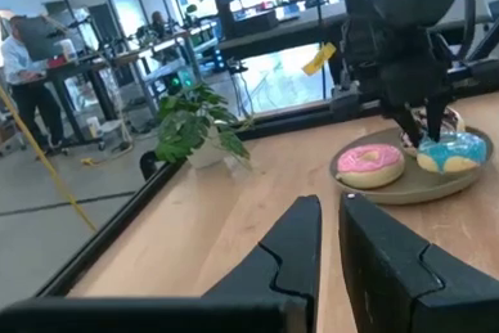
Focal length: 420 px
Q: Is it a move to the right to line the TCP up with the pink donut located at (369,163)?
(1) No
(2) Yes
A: (2)
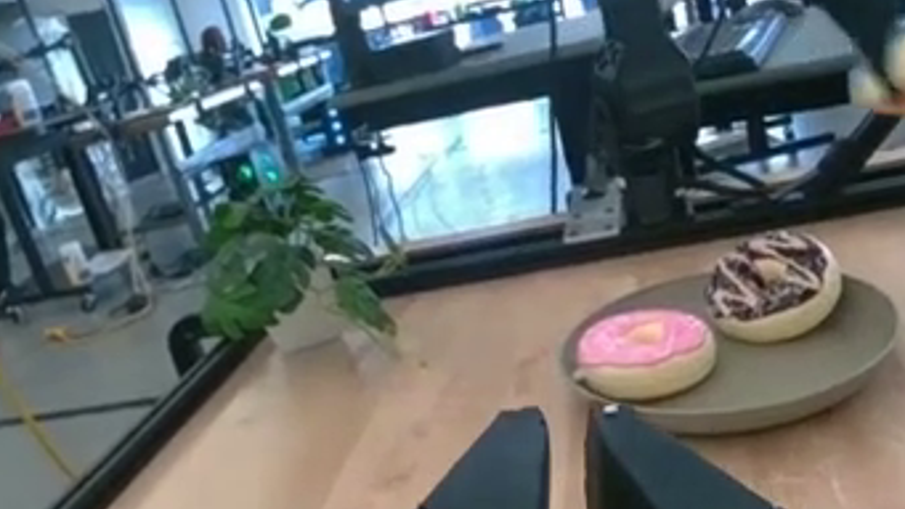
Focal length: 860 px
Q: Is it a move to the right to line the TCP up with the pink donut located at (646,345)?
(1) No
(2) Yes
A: (2)
